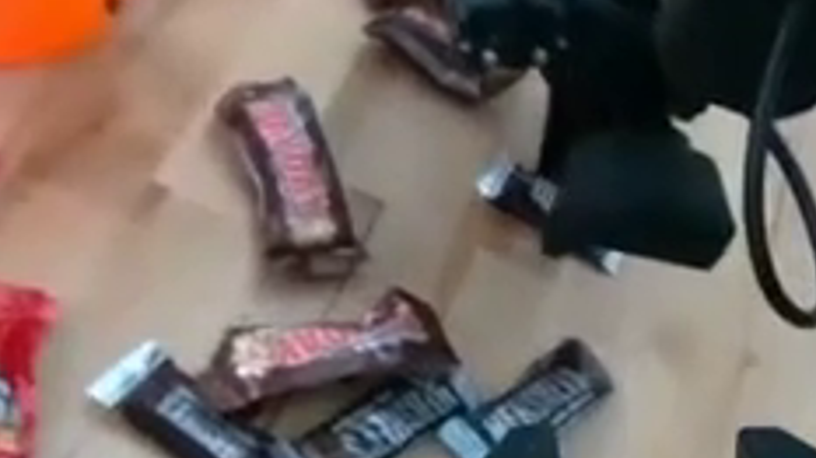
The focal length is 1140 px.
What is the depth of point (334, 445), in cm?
40.5
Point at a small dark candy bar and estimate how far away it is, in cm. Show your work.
Position in the image: (309, 232)
Endpoints: (258, 86), (325, 277)
Span in the image = √((325 − 258)² + (277 − 86)²) = 202 px
True span ≈ 8.6 cm
Distance from the camera = focal length × true span ÷ span in the image = 1140 × 8.6 ÷ 202 = 48.5 cm
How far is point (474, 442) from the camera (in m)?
0.431
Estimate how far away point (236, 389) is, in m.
0.391
